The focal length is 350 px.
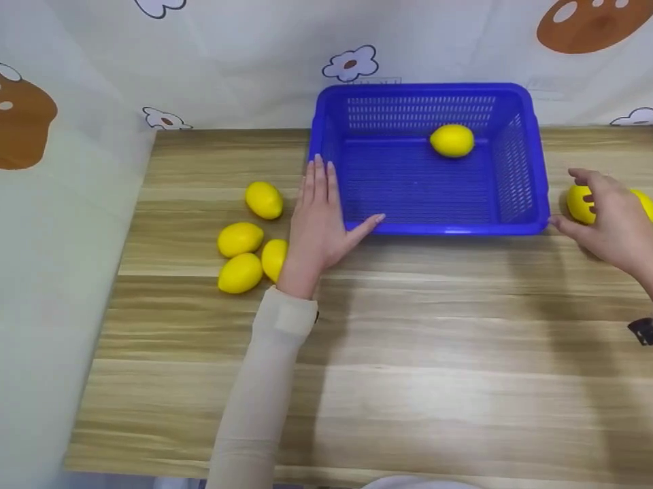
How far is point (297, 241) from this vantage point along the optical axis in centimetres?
47.8

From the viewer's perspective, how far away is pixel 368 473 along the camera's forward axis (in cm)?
48.7

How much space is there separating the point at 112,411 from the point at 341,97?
61.4 cm

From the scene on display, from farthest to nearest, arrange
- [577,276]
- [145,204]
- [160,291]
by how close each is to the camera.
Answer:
[145,204]
[160,291]
[577,276]

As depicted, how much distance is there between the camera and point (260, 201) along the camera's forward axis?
2.023 feet

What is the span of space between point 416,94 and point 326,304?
0.38 m

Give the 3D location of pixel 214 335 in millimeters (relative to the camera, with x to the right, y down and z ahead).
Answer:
(-178, 146, 582)

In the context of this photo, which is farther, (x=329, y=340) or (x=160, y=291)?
(x=160, y=291)

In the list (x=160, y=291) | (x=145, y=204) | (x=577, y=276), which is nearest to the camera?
(x=577, y=276)

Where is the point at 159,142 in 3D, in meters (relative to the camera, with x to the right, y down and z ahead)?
(-0.333, -0.204, 0.738)

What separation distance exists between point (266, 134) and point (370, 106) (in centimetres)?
21.9

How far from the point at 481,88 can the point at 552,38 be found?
4.62 inches

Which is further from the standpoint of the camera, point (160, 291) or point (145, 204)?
point (145, 204)

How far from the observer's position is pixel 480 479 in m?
0.46

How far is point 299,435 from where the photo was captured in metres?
0.52

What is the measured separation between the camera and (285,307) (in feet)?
1.41

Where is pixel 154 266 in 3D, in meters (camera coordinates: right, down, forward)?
(-0.298, 0.039, 0.643)

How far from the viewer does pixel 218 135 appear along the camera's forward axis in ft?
2.38

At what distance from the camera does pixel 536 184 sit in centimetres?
49.3

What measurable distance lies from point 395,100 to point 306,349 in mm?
444

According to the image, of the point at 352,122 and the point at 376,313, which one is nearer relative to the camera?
the point at 376,313

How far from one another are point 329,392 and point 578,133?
0.64 metres

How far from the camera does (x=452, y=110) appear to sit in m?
0.61
